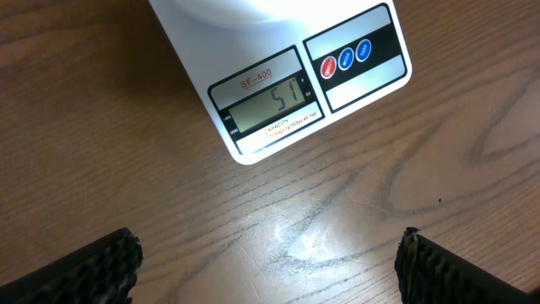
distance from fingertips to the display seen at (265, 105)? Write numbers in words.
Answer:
twelve centimetres
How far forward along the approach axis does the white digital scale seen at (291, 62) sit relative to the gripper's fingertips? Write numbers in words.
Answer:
twelve centimetres
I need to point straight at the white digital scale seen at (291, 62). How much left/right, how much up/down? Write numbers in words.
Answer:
right one centimetre / up five centimetres
